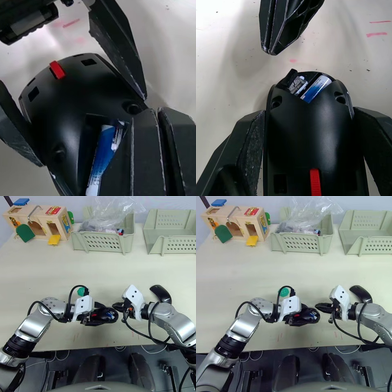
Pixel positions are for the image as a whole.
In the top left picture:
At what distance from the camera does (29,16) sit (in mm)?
162

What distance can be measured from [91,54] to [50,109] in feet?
0.152

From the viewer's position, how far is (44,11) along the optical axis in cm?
16.4

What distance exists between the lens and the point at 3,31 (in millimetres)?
164

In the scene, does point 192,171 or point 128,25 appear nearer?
point 192,171

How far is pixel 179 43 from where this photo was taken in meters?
0.180

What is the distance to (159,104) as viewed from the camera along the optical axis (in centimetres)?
15.8

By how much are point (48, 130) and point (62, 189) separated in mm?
29

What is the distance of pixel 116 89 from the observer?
0.139m

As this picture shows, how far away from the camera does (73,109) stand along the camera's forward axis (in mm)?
134

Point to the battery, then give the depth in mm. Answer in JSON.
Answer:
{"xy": [104, 157], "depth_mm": 124}

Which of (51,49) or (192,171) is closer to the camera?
(192,171)

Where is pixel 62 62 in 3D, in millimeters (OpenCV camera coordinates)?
(-21, -21, 162)

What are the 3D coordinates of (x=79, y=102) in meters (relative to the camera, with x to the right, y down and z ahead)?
(-0.009, 0.002, 0.136)

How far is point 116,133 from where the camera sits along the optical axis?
0.127 m

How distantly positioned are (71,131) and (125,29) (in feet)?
0.187

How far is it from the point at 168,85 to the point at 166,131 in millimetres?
91
